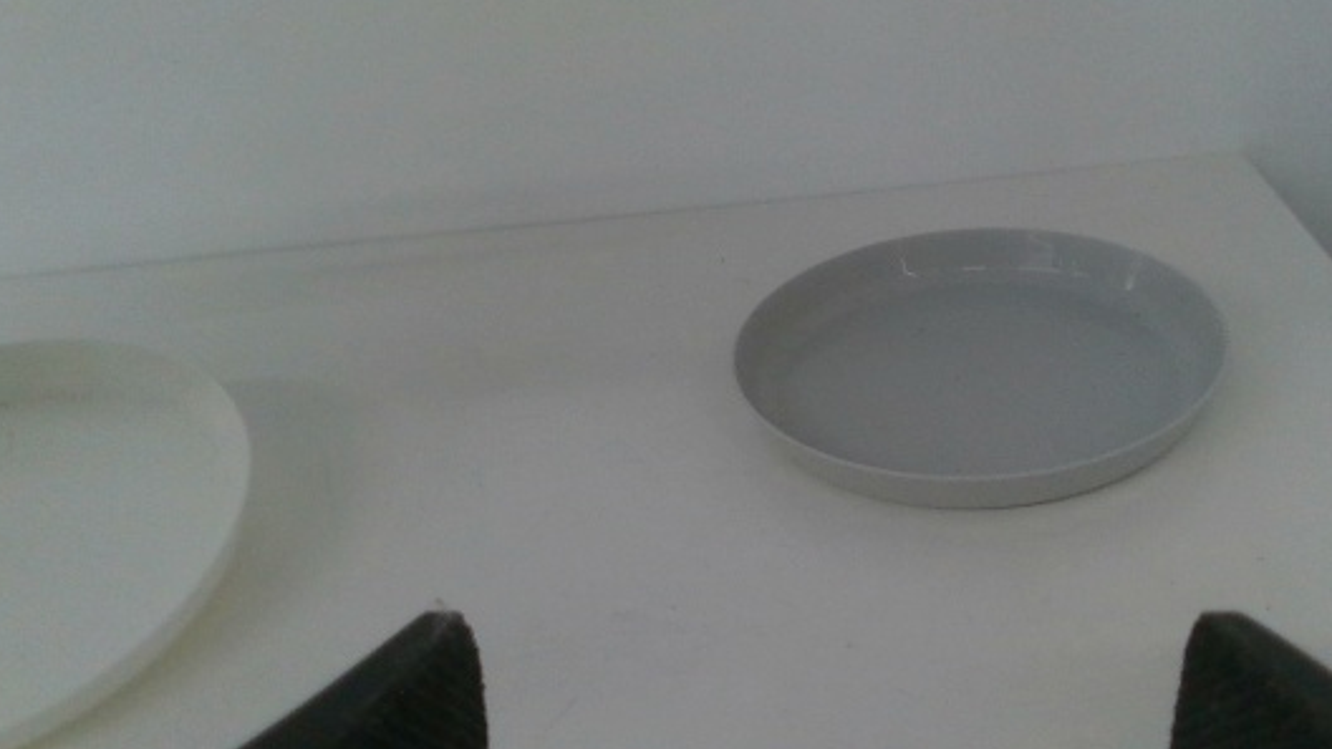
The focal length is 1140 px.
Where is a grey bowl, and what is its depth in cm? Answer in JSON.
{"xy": [985, 356], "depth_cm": 45.6}
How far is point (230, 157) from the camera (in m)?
0.625
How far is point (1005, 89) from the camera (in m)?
0.588
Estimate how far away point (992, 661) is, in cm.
33.0
